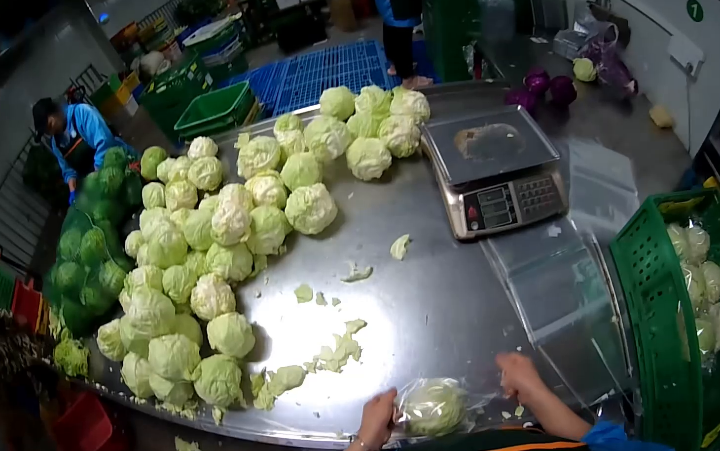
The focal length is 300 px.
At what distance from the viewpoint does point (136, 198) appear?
1.15 metres

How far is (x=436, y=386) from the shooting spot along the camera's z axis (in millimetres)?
492

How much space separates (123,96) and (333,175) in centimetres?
753.7

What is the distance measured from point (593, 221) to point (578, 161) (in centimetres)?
22.5

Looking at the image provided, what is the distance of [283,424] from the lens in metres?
0.58

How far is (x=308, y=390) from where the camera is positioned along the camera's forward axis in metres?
0.63

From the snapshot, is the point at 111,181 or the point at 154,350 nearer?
the point at 154,350

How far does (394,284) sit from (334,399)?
1.014ft

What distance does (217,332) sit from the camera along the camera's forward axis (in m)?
0.63

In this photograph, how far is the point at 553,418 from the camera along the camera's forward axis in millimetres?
319

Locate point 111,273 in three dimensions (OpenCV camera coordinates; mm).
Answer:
(-888, 170, 807)

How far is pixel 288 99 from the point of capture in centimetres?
287.0

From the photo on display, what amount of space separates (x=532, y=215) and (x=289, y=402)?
75.9cm

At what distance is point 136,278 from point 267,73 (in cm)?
343.6

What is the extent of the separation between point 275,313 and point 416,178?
0.56 meters

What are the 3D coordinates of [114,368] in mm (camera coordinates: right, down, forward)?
(-909, 531, 756)

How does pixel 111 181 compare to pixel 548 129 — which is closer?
pixel 548 129

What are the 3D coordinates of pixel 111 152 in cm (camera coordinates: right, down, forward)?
(-124.1, -37.2, 110.8)

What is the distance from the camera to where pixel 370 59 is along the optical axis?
9.884 ft

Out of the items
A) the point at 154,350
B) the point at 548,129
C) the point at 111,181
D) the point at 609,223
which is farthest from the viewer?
the point at 111,181

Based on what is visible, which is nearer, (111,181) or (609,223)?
(609,223)

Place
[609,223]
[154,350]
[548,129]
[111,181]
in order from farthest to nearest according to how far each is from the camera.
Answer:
[111,181], [548,129], [609,223], [154,350]

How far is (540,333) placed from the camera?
57.8 cm
